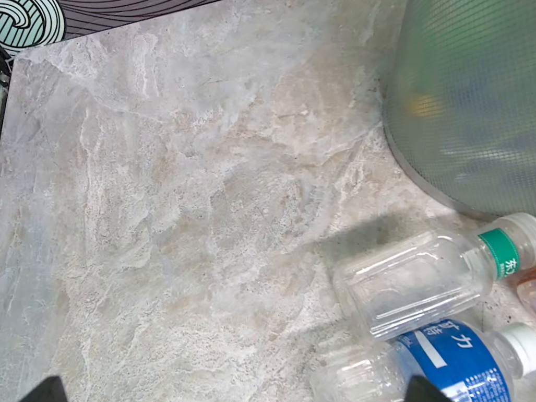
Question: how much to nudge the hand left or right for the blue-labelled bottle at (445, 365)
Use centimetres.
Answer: 13.9 cm right.

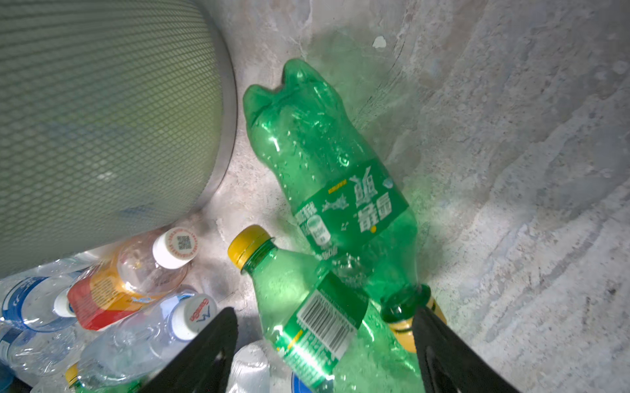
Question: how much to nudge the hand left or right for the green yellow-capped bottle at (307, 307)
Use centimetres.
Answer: 0.8 cm left.

